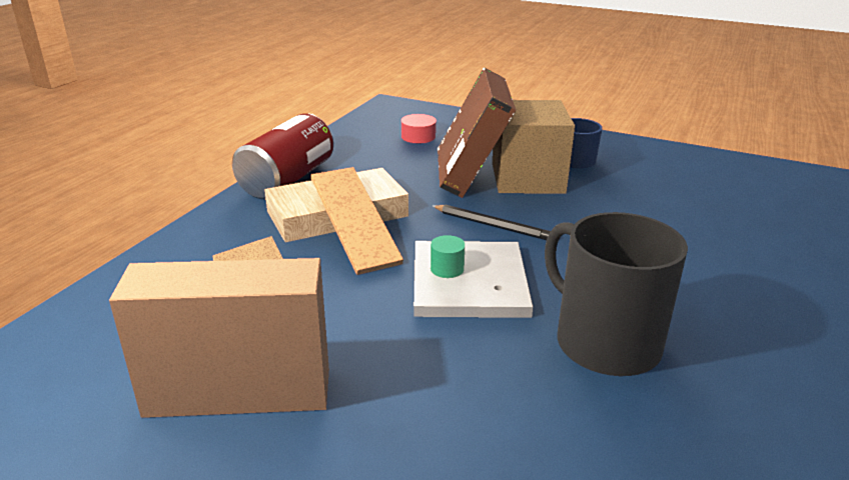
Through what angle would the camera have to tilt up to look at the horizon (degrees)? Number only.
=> 30
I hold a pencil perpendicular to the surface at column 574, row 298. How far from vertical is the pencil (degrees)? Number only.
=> 90
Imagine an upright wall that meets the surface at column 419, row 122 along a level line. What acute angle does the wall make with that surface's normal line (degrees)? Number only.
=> 2
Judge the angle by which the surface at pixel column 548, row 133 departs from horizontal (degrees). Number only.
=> 90
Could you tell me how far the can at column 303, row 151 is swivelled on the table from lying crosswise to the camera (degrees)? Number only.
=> 65
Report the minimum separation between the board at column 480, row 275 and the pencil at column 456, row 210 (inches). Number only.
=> 1.3
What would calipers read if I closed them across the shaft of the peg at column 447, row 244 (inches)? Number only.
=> 1.3
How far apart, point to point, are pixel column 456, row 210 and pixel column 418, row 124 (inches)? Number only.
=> 8.8
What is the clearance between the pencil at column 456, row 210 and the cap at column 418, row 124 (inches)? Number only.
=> 7.7
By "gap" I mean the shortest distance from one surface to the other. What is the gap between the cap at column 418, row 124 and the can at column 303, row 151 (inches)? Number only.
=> 4.8
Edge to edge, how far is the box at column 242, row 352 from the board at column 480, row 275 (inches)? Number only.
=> 3.8
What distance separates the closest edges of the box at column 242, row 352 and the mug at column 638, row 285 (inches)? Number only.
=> 7.5
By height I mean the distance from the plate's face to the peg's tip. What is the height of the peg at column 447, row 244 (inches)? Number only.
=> 1.1
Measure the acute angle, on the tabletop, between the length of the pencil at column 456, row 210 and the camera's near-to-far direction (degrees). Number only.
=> 62
